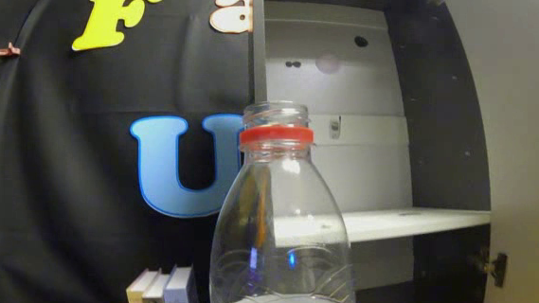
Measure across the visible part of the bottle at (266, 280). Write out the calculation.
Real size: about 5.4 cm
Endpoints: (210, 280), (353, 280)
Size in the image = 353 - 210 = 143 px
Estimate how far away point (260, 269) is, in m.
0.10
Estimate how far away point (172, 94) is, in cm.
76.6
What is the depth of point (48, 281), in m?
0.64
